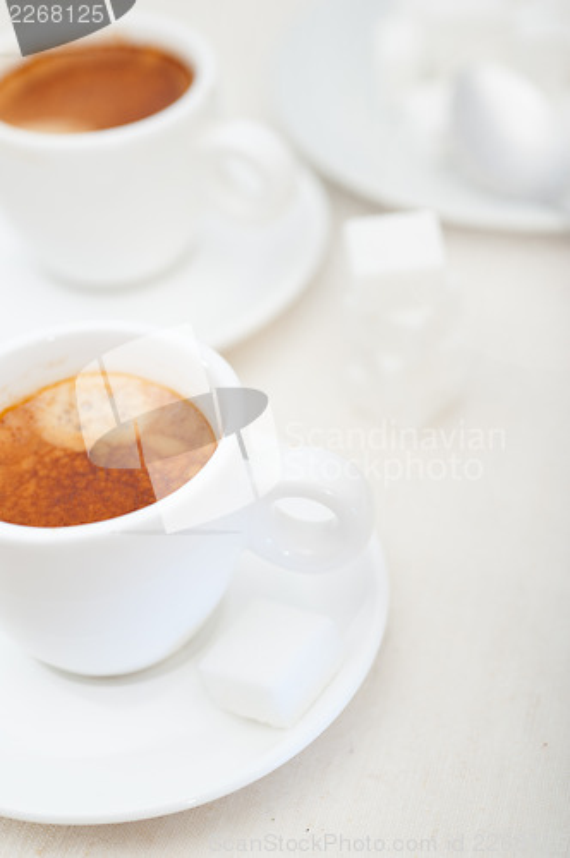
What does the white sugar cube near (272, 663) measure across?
21 millimetres.

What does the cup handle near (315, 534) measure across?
23 millimetres.

